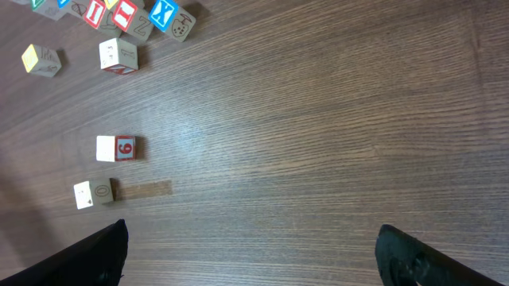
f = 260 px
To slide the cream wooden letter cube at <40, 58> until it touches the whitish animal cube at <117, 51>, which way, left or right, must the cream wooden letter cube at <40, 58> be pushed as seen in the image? right
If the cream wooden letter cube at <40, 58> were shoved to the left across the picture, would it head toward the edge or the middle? the edge
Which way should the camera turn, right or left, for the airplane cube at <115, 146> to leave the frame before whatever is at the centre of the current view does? right
